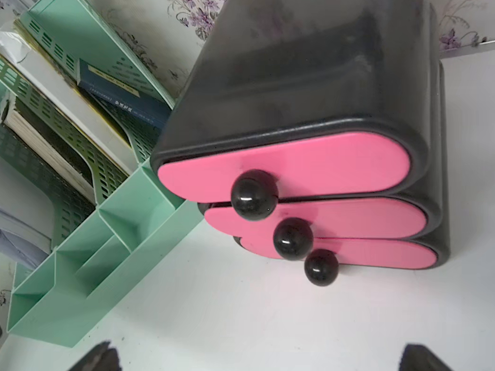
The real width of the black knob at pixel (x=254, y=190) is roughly 1.1 inches.
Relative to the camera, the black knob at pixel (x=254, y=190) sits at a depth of 7.7 inches.
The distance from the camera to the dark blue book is 19.4 inches.
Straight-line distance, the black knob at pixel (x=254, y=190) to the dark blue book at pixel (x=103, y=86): 15.9 inches.
